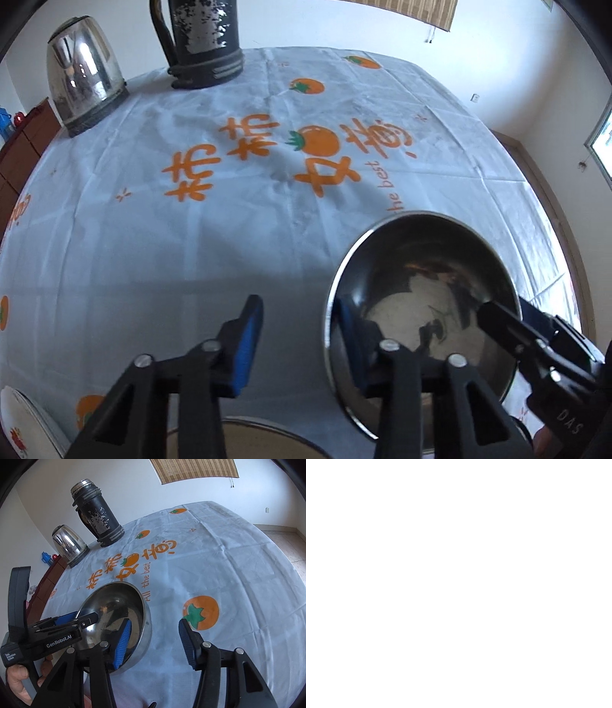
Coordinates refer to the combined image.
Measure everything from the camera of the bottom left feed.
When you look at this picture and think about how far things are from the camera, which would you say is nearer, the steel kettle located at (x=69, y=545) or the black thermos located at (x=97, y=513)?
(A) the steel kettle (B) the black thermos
(B)
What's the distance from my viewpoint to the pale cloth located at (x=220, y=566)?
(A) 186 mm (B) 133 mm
(A)
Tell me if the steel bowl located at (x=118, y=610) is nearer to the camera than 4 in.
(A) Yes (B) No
(B)
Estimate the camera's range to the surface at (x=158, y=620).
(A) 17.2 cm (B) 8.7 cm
(A)
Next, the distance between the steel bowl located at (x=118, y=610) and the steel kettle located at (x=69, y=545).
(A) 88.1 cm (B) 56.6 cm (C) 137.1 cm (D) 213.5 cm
(B)
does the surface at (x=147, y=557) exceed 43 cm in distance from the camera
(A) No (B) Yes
(A)
